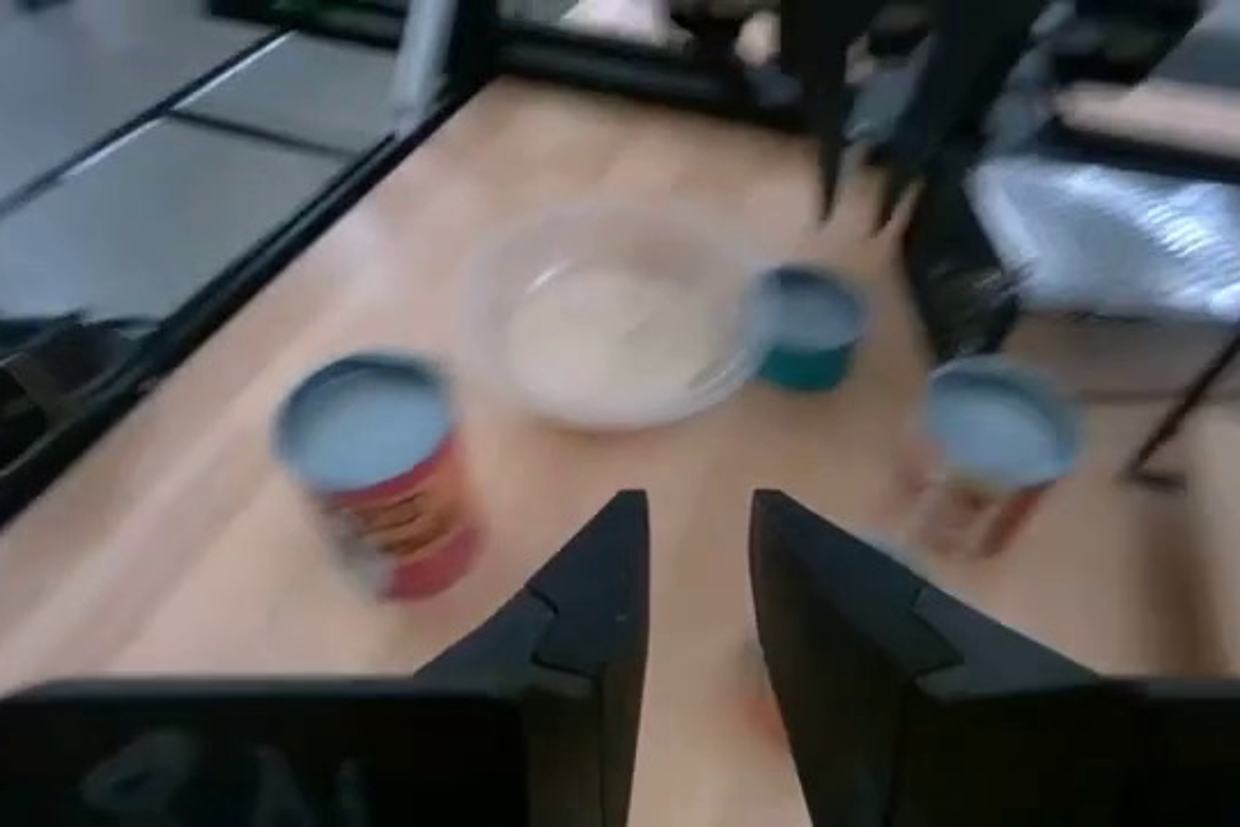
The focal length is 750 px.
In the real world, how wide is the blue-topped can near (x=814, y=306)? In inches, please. around 1.9 inches
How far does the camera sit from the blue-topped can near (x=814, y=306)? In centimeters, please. around 38.2 centimeters
